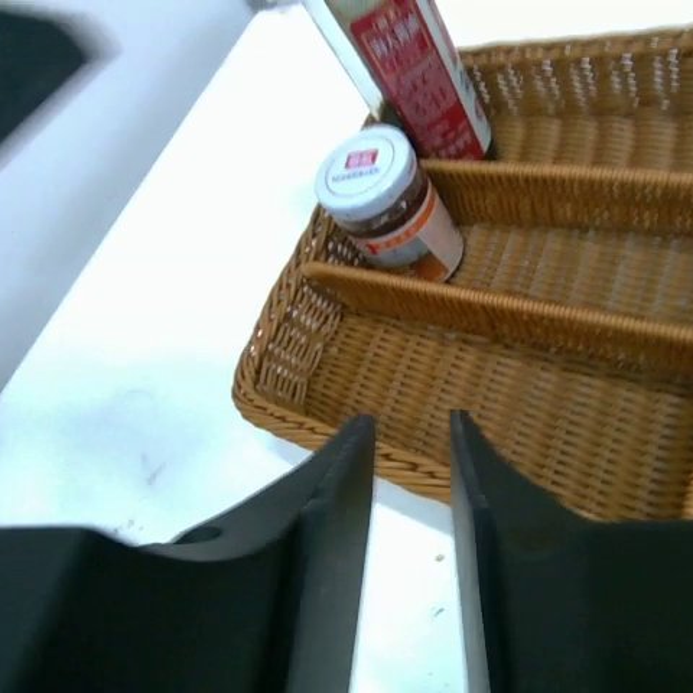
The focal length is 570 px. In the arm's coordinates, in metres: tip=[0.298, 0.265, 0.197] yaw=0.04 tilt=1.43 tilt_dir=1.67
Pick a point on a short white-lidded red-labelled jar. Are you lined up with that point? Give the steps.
Short white-lidded red-labelled jar: at (386, 207)
Where the gripper would land if lowered straight down: (565, 550)
Gap right in the image ≈ -0.053 m
Gap up in the image ≈ 0.170 m
Image right, in the arm's axes = (cos(yaw), sin(yaw)) = (cos(0.04), sin(0.04)) = (0.999, 0.040)
Image up, in the arm's axes = (-sin(yaw), cos(yaw)) = (-0.040, 0.999)
Move = gap right * image right + gap up * image up = -0.053 * (0.999, 0.040) + 0.170 * (-0.040, 0.999) = (-0.060, 0.168) m
Goal = tip + move = (0.298, 0.265) + (-0.060, 0.168) = (0.238, 0.433) m
Length of the move = sqrt((-0.060)^2 + 0.168^2) = 0.178 m
Lined up (within 0.02 m)? 0.178 >= 0.02, so no
